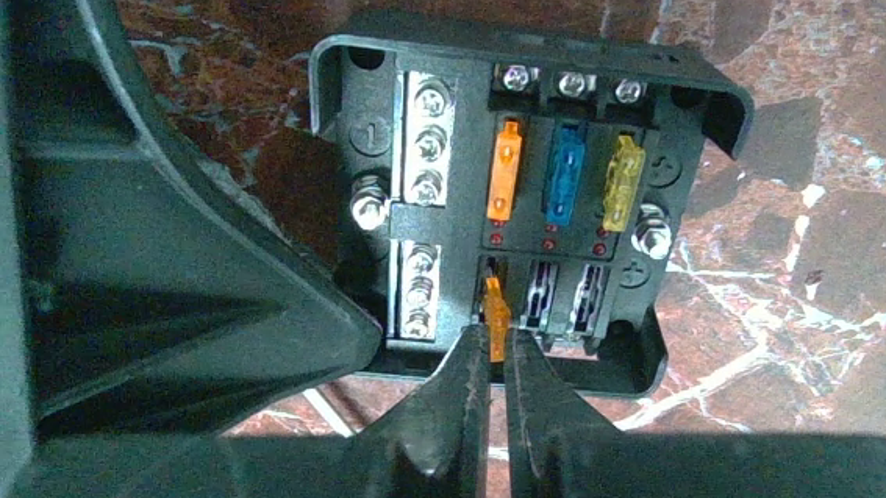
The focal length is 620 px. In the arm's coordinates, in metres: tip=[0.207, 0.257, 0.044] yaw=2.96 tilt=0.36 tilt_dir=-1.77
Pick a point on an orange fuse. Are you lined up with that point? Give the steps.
Orange fuse: at (496, 306)
Where the gripper would land: (481, 321)
Offset right in the picture: about 0.004 m
Offset up in the picture: about 0.008 m
Picture right, in the arm's axes = (cos(yaw), sin(yaw)) = (cos(2.96), sin(2.96)) = (-0.984, 0.181)
Picture up, in the arm's axes = (-sin(yaw), cos(yaw)) = (-0.181, -0.984)
Move = offset right * picture right + offset up * picture up = 0.004 * (-0.984, 0.181) + 0.008 * (-0.181, -0.984) = (-0.005, -0.007) m
Target = tip + move = (0.207, 0.257) + (-0.005, -0.007) = (0.202, 0.250) m
Distance to move = sqrt((-0.005)^2 + (-0.007)^2) = 0.009 m
Lined up (within 0.02 m)? 0.009 < 0.02, so yes
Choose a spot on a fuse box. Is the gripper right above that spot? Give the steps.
Fuse box: at (469, 88)
Where the gripper would land: (481, 321)
Offset right in the picture: about 0.000 m
Offset up in the picture: about 0.058 m
Picture right, in the arm's axes = (cos(yaw), sin(yaw)) = (cos(2.96), sin(2.96)) = (-0.984, 0.181)
Picture up, in the arm's axes = (-sin(yaw), cos(yaw)) = (-0.181, -0.984)
Move = offset right * picture right + offset up * picture up = 0.000 * (-0.984, 0.181) + 0.058 * (-0.181, -0.984) = (-0.010, -0.057) m
Target = tip + move = (0.207, 0.257) + (-0.010, -0.057) = (0.197, 0.200) m
Distance to move = sqrt((-0.010)^2 + (-0.057)^2) = 0.058 m
Lined up (within 0.02 m)? 0.058 >= 0.02, so no
